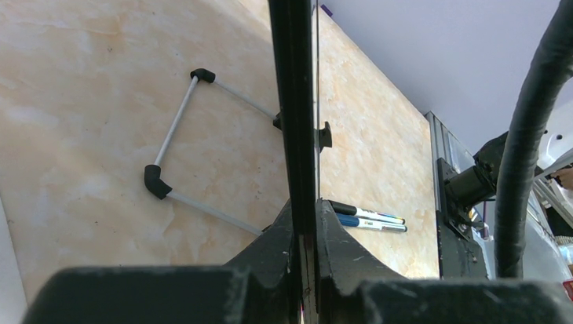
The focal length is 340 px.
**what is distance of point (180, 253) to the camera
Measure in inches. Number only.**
9.0

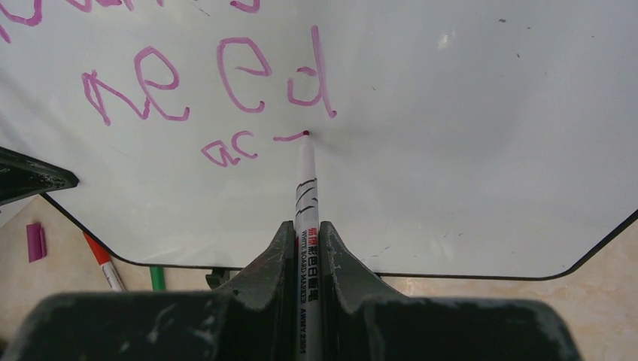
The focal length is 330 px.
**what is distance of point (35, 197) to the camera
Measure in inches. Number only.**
14.1

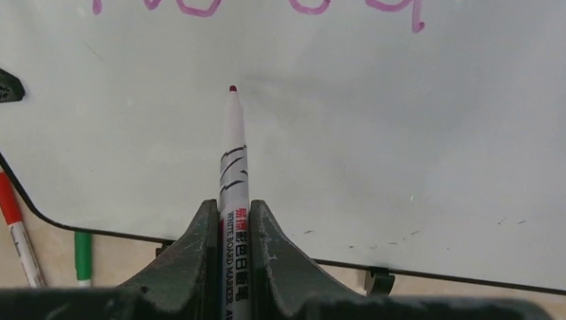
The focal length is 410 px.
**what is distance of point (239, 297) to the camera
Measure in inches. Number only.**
3.8

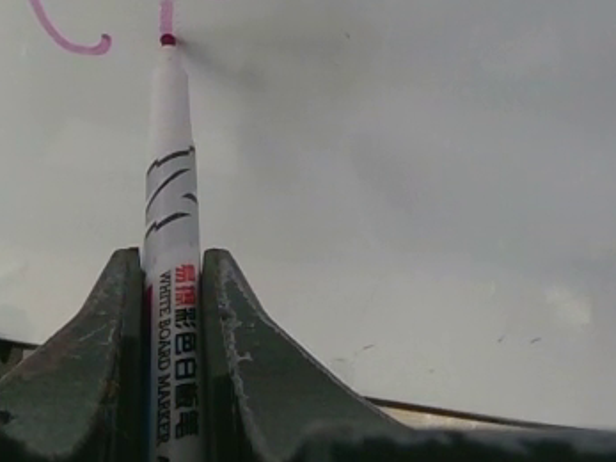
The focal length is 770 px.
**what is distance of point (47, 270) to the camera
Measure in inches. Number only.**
10.8

